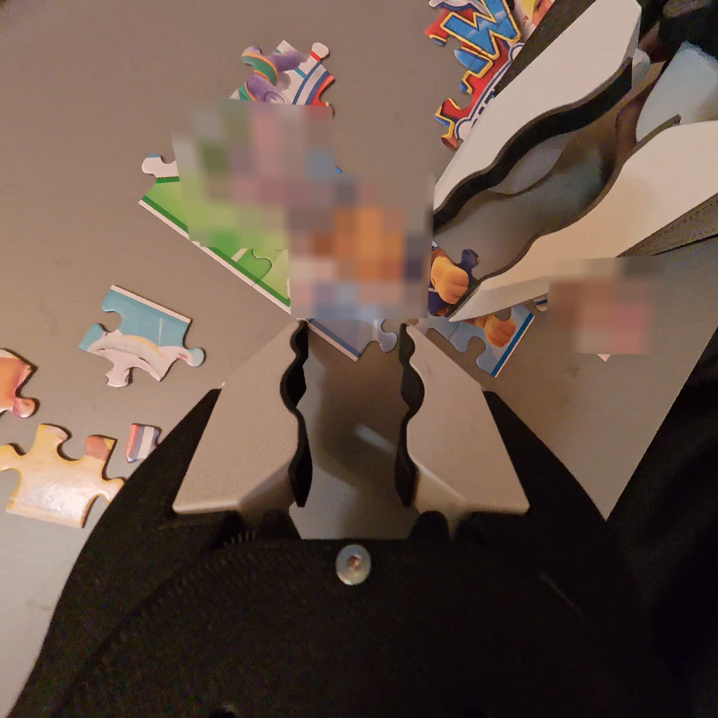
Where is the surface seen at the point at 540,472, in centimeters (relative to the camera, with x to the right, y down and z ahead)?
(4.2, 2.6, 7.0)

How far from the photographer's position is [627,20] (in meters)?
0.093

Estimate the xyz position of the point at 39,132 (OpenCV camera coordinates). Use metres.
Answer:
(-0.150, -0.107, 0.142)

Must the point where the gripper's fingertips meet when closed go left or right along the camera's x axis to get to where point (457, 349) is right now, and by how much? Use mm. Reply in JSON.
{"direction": "right", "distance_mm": 53}

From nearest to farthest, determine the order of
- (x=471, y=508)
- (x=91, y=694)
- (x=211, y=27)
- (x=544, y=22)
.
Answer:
(x=91, y=694) < (x=471, y=508) < (x=544, y=22) < (x=211, y=27)

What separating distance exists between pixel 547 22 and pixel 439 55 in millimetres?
90

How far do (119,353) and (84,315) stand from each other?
24 millimetres

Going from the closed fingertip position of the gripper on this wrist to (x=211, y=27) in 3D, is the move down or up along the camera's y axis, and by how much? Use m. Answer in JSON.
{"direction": "up", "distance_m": 0.157}

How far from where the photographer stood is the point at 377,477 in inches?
6.04

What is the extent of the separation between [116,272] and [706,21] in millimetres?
229

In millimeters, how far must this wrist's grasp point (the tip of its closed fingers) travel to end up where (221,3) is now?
184

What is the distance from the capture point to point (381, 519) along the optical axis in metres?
0.152

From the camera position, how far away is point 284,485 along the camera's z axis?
6.8cm

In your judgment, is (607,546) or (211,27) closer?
(607,546)

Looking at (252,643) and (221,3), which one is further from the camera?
(221,3)

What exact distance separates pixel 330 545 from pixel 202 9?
0.813 ft

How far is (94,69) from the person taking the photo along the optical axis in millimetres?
146

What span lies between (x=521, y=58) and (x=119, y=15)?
19.2 cm

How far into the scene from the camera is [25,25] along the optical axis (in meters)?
0.143

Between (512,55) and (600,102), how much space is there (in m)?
0.117

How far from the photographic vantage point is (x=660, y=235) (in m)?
0.094

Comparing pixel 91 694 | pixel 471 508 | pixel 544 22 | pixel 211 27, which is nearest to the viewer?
pixel 91 694

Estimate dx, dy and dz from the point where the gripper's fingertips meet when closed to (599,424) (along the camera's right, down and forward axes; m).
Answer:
(0.137, 0.052, 0.019)

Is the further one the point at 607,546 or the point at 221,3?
the point at 221,3

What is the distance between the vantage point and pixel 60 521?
0.133 metres

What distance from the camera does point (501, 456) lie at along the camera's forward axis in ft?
0.241

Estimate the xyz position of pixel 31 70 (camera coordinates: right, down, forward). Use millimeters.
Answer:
(-155, -137, 143)
